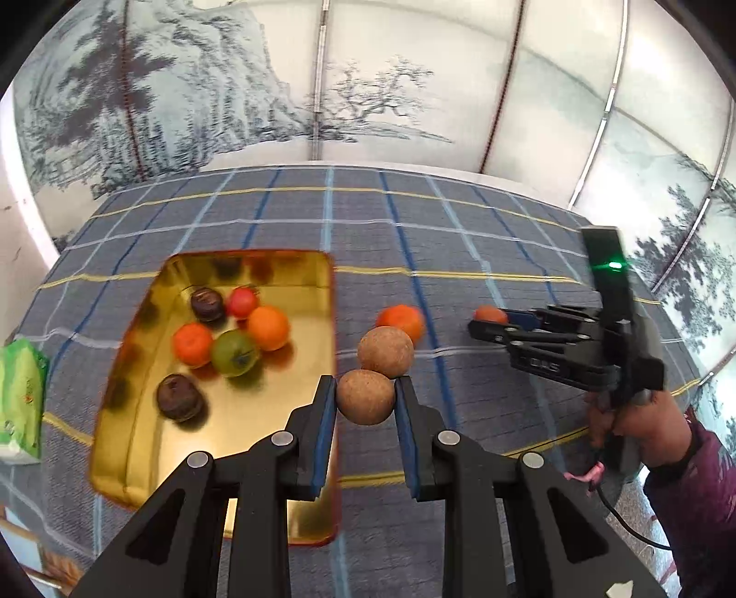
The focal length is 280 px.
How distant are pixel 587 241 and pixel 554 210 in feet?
2.027

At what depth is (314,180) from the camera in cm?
47.8

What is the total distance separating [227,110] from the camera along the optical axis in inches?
19.44

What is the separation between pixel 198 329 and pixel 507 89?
894 millimetres

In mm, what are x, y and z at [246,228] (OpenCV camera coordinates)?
(-167, -117, 358)

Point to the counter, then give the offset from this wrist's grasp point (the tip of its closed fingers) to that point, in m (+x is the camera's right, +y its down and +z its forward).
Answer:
[459, 239], offset (0.139, -0.142, 0.264)

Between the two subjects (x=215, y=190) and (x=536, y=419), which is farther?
(x=215, y=190)

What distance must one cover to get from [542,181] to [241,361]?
41.23 inches

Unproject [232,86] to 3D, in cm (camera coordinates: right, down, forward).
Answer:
(-31.6, -53.3, 45.0)

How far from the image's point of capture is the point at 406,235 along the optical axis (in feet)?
1.253

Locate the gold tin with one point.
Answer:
[295,405]

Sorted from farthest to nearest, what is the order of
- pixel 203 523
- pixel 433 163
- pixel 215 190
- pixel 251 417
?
pixel 433 163, pixel 215 190, pixel 251 417, pixel 203 523

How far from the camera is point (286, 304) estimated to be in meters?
0.276

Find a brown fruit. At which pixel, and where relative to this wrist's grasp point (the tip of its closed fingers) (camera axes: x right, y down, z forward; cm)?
(366, 397), offset (0.0, -0.3, -2.7)

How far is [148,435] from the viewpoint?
0.166 m

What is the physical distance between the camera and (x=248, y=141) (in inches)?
22.80

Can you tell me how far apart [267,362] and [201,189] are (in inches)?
16.58

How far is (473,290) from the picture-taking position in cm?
32.2

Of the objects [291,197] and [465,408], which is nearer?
[465,408]

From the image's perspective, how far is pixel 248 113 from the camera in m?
0.521
